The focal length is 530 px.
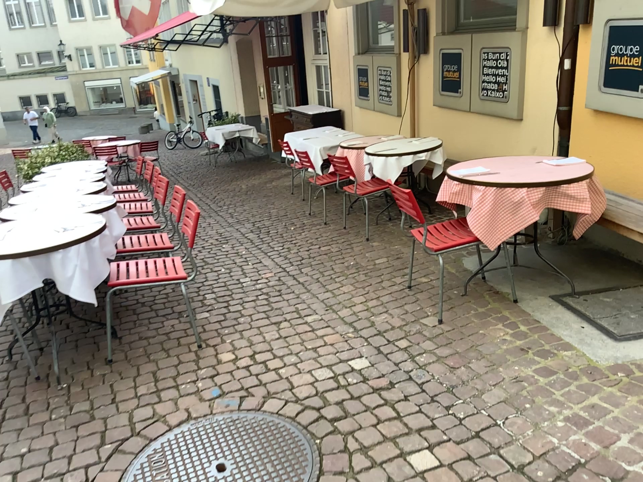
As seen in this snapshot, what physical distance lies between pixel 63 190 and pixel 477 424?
11.3 feet

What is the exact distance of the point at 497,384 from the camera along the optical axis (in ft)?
7.73

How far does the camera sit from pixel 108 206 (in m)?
3.57

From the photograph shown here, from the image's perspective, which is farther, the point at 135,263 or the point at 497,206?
the point at 135,263

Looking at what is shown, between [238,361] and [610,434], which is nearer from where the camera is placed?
[610,434]

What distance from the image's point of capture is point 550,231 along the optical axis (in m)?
4.07

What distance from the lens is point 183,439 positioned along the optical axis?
2182 mm

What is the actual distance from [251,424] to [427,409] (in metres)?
0.74

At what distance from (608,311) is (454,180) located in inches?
42.5

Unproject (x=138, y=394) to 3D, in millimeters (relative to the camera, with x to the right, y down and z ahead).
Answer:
(-848, 730, 2553)

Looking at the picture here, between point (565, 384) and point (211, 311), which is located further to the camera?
point (211, 311)

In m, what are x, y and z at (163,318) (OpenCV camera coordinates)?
(-0.98, 0.50, 3.44)

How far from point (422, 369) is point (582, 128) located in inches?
92.3

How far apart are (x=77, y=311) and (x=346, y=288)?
1.79m

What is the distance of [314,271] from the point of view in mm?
4074

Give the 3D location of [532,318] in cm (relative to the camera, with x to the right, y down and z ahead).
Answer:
(116, 42, 287)

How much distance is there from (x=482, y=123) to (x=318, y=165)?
1542mm

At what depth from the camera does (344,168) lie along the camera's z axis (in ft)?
15.6

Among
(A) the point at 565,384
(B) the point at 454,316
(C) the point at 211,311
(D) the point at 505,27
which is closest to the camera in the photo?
(A) the point at 565,384

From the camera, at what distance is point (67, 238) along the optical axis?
263cm

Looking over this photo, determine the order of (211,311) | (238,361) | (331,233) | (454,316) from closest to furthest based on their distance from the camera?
(238,361)
(454,316)
(211,311)
(331,233)

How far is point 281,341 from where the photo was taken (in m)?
2.99

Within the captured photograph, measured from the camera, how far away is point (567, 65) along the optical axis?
3850 millimetres
